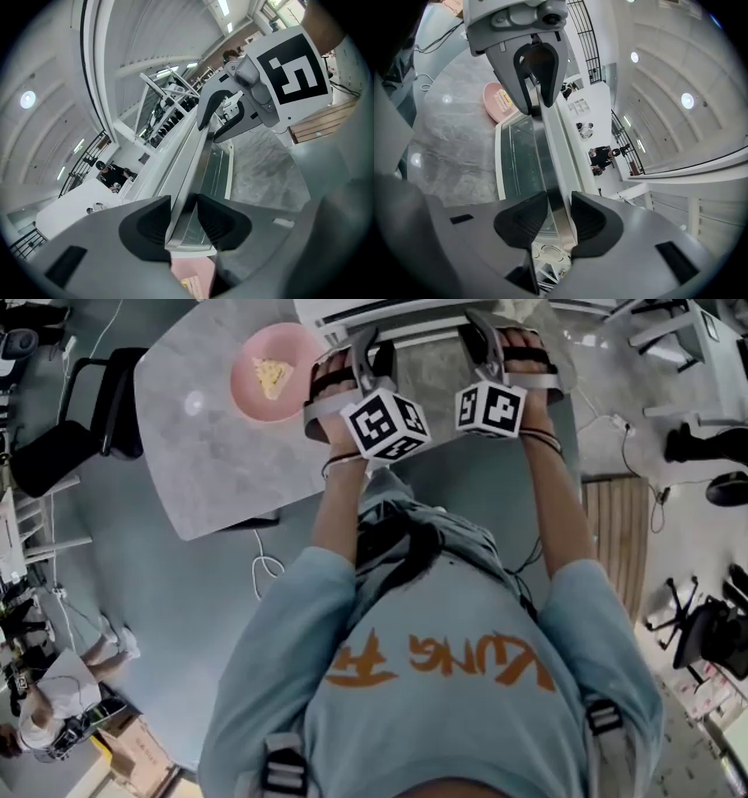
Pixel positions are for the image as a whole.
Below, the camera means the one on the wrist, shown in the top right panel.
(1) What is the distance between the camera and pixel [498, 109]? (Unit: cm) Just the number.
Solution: 31.6
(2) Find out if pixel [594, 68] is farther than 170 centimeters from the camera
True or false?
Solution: true
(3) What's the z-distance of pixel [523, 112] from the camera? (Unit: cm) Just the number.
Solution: 12.4
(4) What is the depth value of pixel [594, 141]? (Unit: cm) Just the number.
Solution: 358.9
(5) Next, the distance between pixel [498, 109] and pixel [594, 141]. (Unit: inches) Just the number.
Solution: 146.0
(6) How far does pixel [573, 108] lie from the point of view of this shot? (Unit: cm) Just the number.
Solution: 399.0
